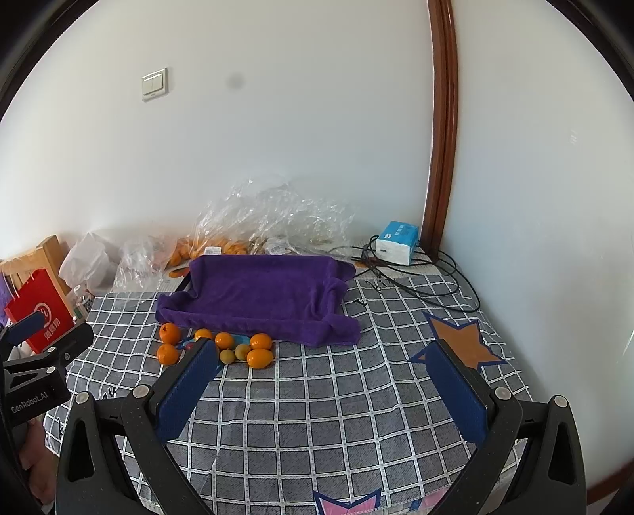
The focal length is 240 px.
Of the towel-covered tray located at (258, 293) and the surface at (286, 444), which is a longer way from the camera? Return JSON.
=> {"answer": "towel-covered tray located at (258, 293)"}
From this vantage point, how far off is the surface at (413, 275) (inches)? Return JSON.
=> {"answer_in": 22.2}
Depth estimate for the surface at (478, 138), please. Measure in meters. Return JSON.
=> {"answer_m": 0.442}
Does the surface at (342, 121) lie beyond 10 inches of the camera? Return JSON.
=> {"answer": true}
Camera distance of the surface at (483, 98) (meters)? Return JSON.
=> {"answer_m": 0.378}
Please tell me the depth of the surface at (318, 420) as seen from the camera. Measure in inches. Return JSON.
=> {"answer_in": 10.9}
